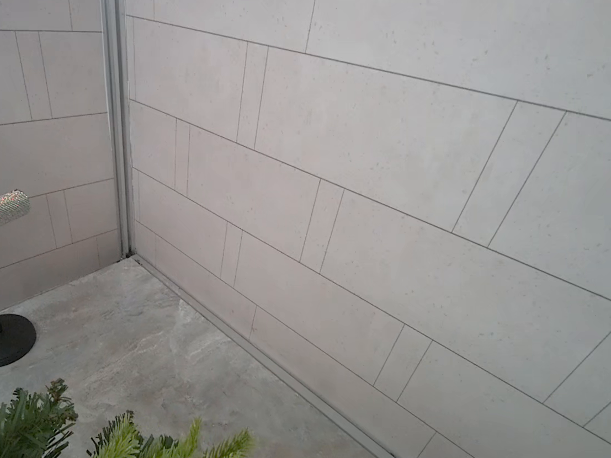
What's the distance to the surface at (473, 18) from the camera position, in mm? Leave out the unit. 410
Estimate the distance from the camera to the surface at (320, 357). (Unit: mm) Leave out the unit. 627
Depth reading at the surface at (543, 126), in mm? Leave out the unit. 405
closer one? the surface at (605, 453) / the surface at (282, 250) surface at (605, 453)
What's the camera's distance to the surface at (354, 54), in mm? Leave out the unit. 471
